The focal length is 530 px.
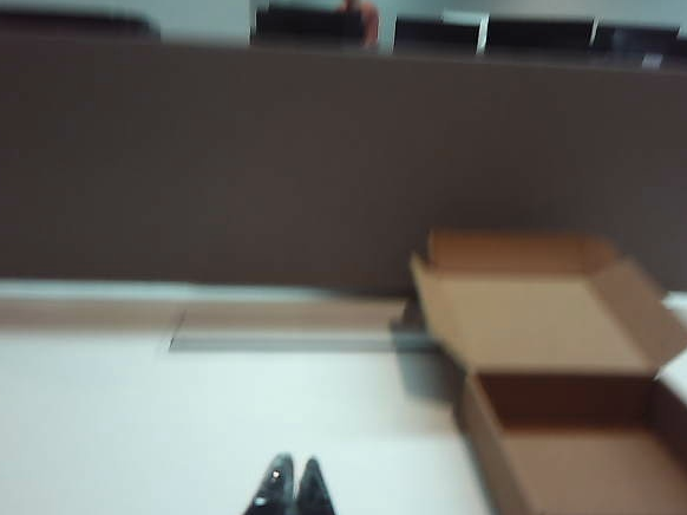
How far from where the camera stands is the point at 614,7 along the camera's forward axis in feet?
13.435

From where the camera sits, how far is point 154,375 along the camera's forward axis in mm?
611

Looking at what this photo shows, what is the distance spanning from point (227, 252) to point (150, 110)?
211 mm

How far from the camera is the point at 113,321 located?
2.360 ft

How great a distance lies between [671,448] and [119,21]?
1019 mm

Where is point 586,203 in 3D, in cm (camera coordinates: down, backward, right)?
(-7.6, -75.6, 34.2)

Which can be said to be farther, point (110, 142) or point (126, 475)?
point (110, 142)

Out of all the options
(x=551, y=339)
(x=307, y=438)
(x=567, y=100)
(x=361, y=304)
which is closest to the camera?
(x=307, y=438)

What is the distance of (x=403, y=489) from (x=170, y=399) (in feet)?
0.861

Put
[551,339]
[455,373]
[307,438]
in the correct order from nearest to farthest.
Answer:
[307,438], [551,339], [455,373]

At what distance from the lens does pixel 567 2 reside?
4108 mm

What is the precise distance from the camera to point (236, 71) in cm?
66.5

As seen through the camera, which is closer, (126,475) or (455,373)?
(126,475)

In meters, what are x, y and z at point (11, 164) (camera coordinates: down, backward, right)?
(-0.120, -0.703, -0.430)

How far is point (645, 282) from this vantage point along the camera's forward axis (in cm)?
63.6

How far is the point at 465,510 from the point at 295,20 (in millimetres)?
2570

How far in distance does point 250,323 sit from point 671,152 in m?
0.618

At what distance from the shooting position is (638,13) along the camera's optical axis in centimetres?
409.4

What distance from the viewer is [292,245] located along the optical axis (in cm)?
76.7

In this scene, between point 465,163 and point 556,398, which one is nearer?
point 556,398

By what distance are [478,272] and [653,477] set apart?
0.301 meters

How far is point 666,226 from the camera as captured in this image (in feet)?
2.545

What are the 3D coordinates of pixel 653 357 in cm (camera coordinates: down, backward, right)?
(10.5, -56.3, 32.6)
